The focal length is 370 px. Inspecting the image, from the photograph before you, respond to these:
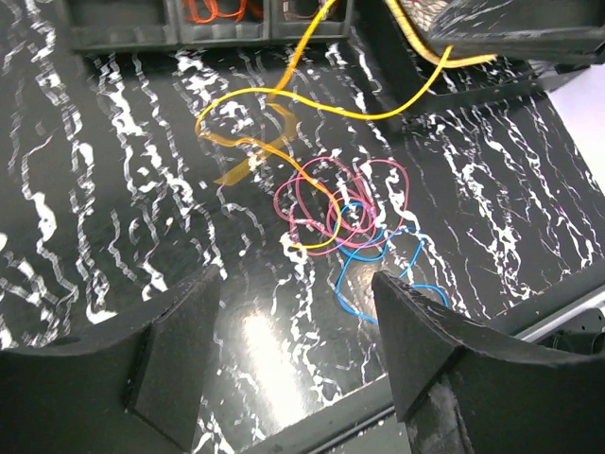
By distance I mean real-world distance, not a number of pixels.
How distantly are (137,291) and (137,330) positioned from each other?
0.343m

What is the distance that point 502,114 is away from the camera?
0.622m

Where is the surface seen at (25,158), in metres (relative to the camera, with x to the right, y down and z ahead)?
(-0.303, -0.079, 0.398)

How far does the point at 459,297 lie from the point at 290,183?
27.6 cm

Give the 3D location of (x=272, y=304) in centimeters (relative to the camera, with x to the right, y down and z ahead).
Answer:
(-3.6, 8.5, 42.8)

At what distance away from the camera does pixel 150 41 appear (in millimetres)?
440

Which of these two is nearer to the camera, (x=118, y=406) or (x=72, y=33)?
(x=118, y=406)

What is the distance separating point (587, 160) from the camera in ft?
2.130

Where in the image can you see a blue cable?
(341, 301)

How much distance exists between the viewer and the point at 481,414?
0.061 metres

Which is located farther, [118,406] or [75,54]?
[75,54]

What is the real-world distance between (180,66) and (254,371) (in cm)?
39.2

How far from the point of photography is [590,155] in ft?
2.147

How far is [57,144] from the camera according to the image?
41.1 cm

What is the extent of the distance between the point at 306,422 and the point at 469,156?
449 mm

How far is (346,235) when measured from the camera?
477mm

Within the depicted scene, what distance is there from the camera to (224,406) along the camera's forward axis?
384mm
